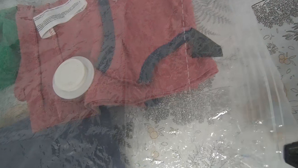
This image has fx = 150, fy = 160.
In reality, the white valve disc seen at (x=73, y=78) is 4.7 centimeters wide.
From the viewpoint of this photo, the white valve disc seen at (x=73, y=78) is 18.0 centimeters away.
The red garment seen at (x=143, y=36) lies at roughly 20.6 centimeters from the camera.
